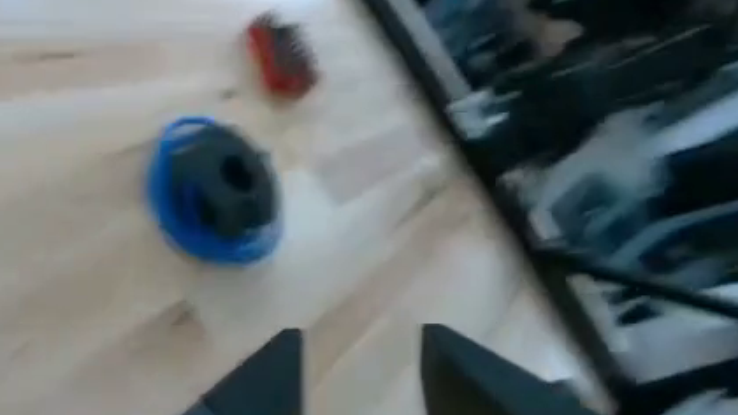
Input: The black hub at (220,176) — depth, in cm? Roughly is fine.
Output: It's roughly 33 centimetres from the lens.
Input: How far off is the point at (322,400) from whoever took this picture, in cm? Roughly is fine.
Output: About 35 centimetres.
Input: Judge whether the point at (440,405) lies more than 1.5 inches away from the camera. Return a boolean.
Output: true
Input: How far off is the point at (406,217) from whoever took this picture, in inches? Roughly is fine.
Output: I'd estimate 22 inches.
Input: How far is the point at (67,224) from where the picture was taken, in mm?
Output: The camera is 273 millimetres from the point at (67,224).
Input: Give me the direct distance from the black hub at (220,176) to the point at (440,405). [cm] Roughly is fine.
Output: About 26 centimetres, straight-line.
